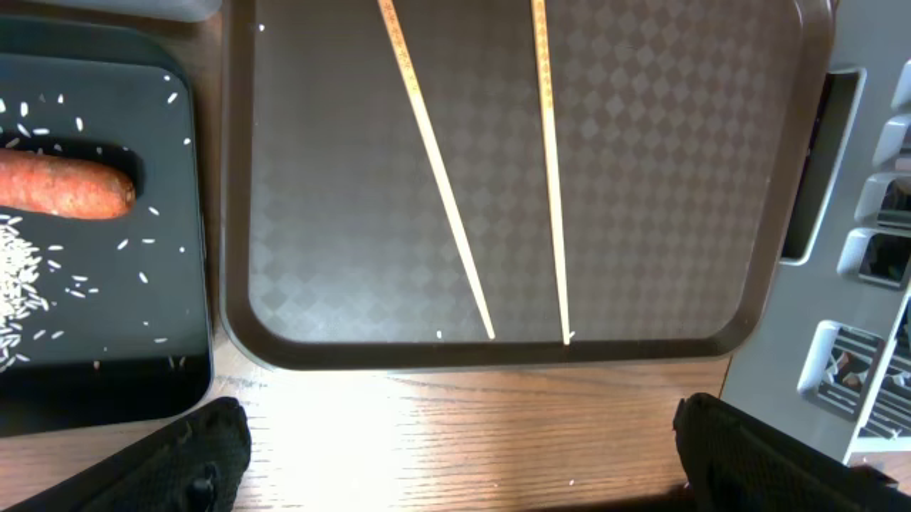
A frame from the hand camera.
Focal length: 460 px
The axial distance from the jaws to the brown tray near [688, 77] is 28cm.
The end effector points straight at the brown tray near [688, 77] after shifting 16cm right and 4cm up.
